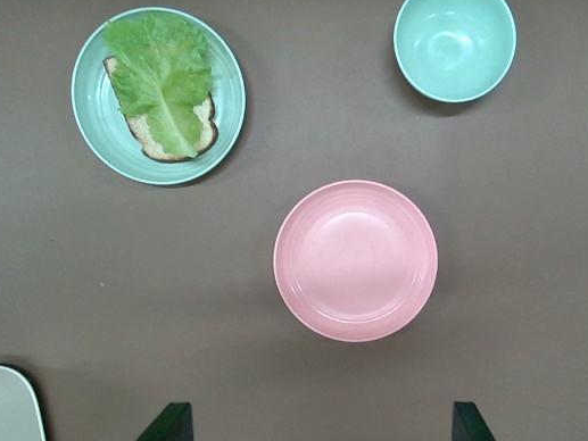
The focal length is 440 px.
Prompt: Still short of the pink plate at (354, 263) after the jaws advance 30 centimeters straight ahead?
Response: Yes

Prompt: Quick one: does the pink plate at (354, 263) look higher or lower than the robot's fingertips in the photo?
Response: In the photo, the pink plate at (354, 263) appears higher than the robot's fingertips.

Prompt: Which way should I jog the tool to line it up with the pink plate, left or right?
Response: Hmm, right.

